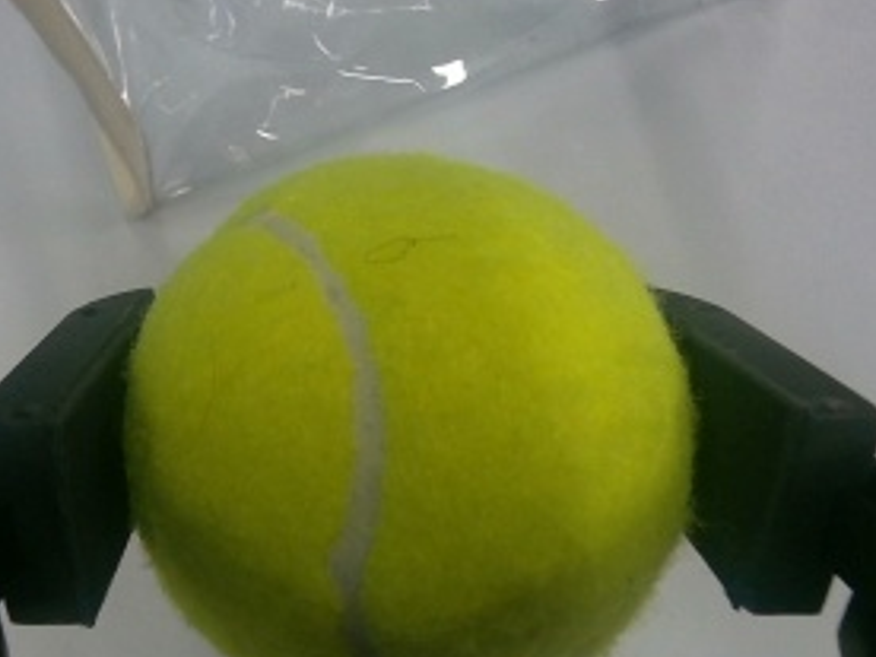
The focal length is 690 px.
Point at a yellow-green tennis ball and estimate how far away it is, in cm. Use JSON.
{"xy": [411, 430], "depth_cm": 6.7}
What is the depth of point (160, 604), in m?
0.245
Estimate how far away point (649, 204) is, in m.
0.240
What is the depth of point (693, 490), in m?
0.089
